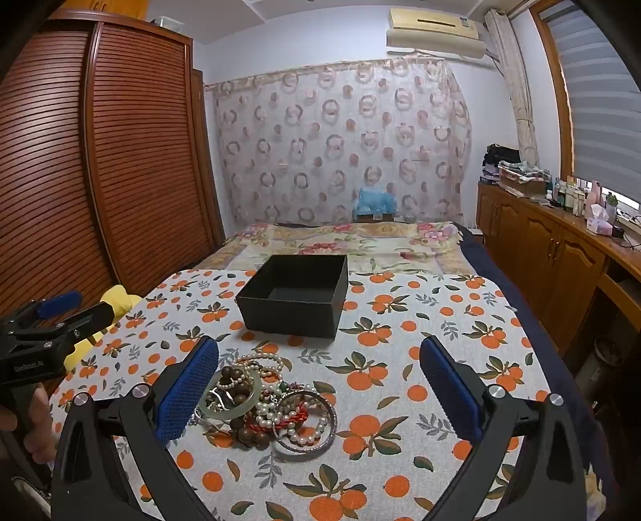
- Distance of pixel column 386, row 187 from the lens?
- 204.3 centimeters
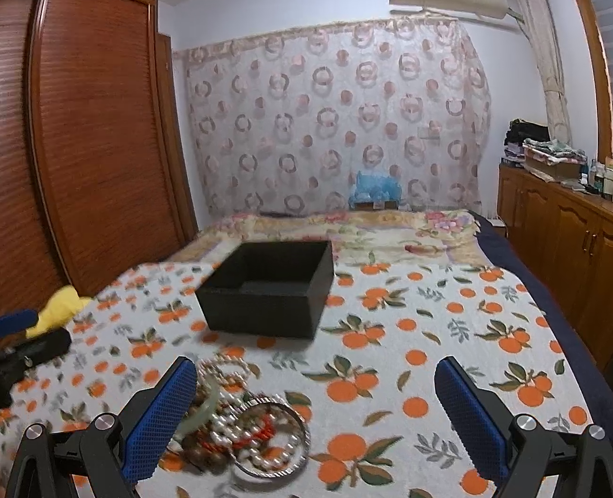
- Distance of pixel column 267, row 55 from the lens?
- 185.8 centimeters
